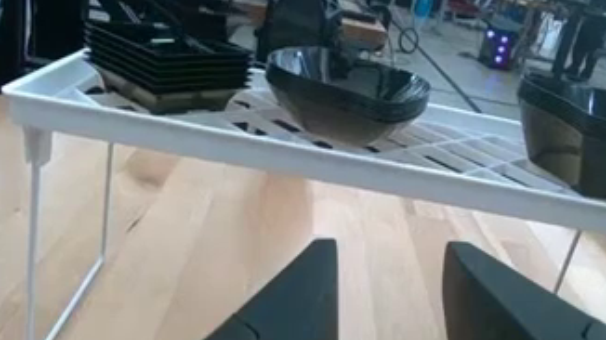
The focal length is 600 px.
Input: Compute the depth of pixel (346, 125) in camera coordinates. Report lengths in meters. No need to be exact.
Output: Roughly 0.29 m.
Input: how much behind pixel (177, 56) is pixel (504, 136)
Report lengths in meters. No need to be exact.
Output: Pixel (504, 136) sits 0.07 m further back.
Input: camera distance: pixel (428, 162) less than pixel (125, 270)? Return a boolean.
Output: True
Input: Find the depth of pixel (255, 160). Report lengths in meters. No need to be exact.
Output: Close to 0.27 m.
